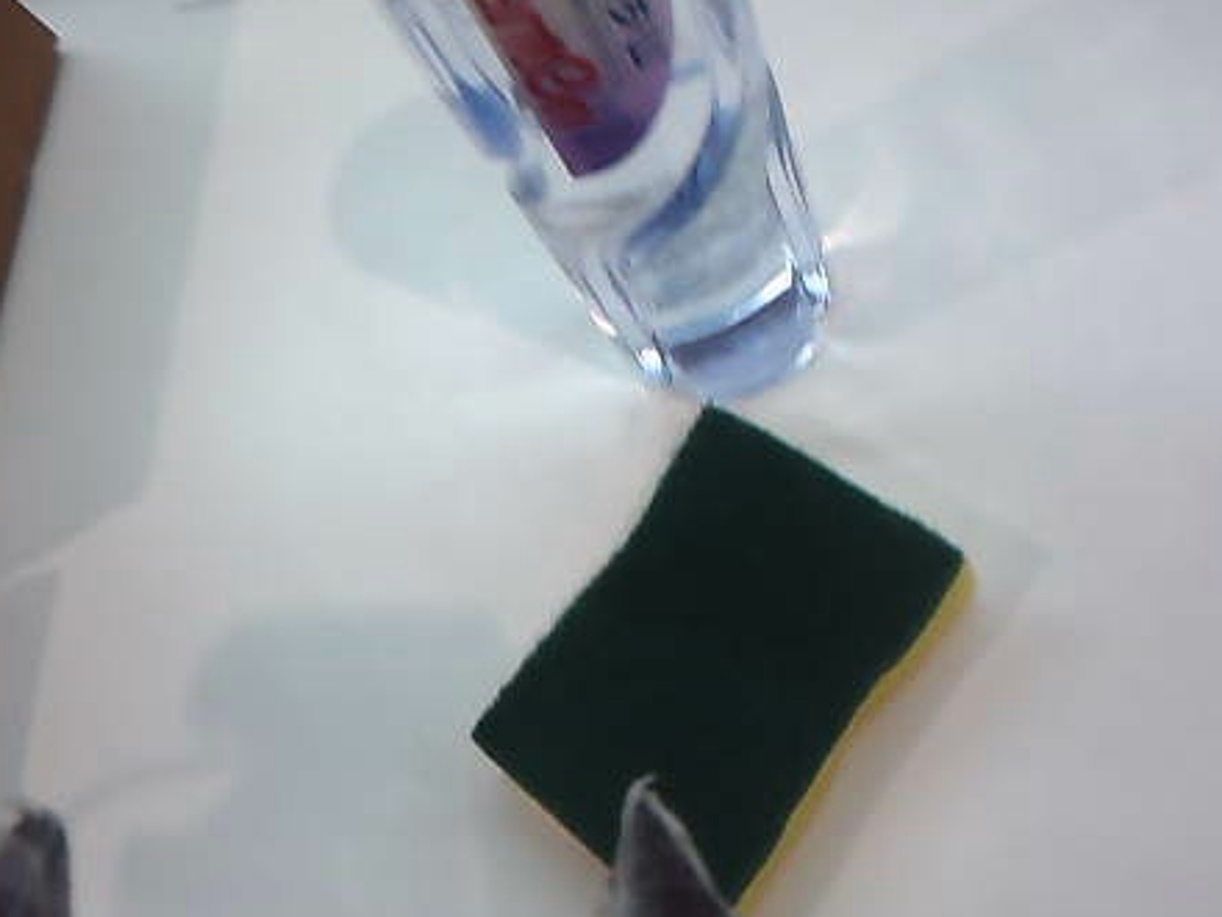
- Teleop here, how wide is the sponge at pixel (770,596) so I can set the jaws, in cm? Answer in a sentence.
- The estimated width of the sponge at pixel (770,596) is 6.4 centimetres.
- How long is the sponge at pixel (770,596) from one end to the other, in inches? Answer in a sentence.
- The actual length of the sponge at pixel (770,596) is close to 3.9 inches.
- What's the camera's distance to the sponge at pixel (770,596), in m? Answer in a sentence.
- The depth of the sponge at pixel (770,596) is 0.290 metres.
